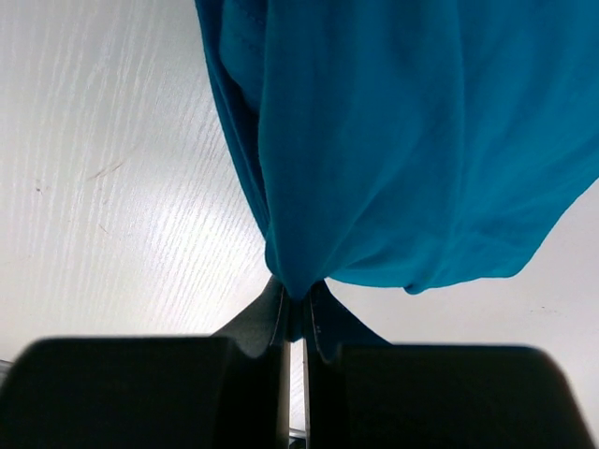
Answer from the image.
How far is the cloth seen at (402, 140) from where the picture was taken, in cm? 16.3 cm.
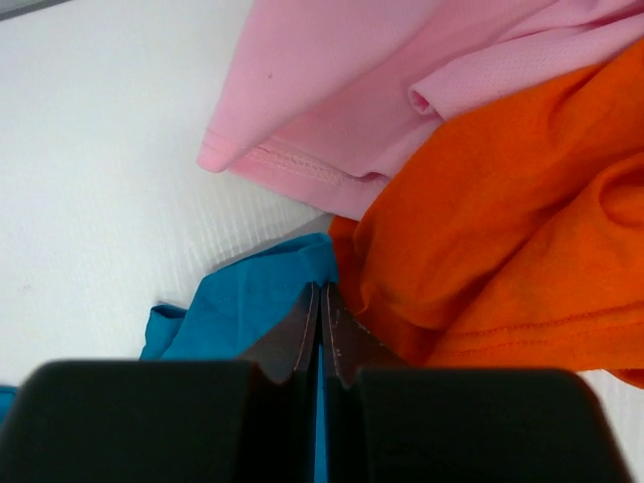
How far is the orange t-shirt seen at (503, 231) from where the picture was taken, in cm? 14.4 cm.
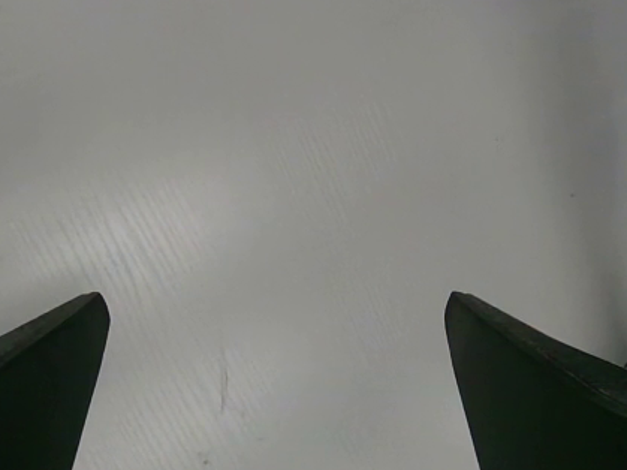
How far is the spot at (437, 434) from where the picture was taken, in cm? 45.1 cm.
